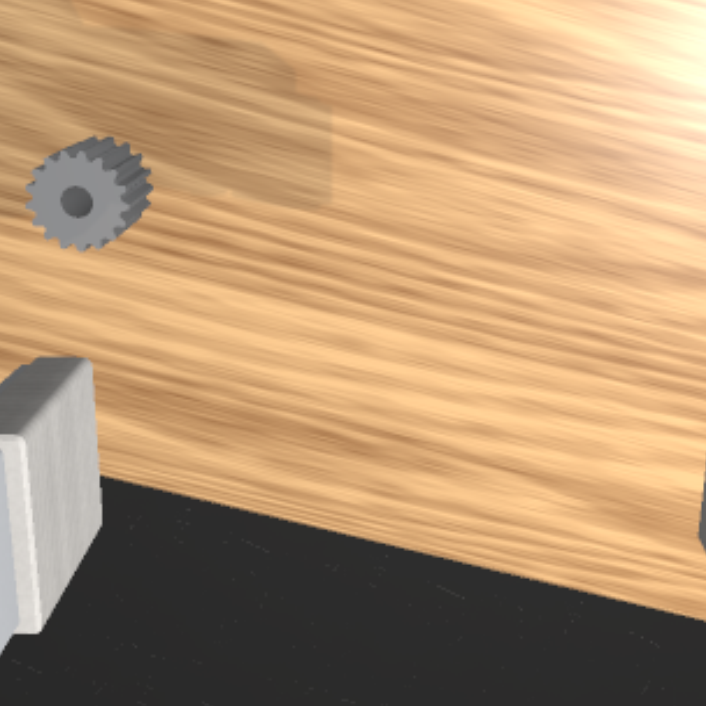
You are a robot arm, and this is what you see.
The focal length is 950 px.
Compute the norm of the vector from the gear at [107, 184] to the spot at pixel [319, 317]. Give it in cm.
7 cm
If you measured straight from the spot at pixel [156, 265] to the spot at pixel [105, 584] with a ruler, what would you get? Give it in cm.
89 cm
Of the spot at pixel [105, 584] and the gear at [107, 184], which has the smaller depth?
the gear at [107, 184]
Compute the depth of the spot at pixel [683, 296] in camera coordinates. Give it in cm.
27 cm
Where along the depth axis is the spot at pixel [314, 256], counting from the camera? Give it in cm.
27 cm
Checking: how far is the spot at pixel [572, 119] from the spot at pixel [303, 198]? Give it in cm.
8 cm
